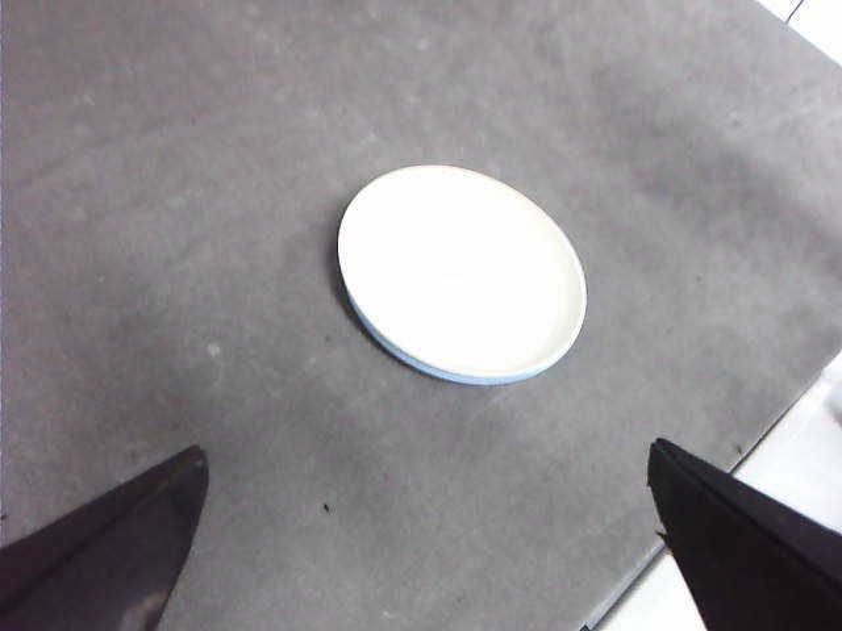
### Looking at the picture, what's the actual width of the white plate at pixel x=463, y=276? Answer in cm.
20 centimetres.

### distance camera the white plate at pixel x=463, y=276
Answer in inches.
19 inches.

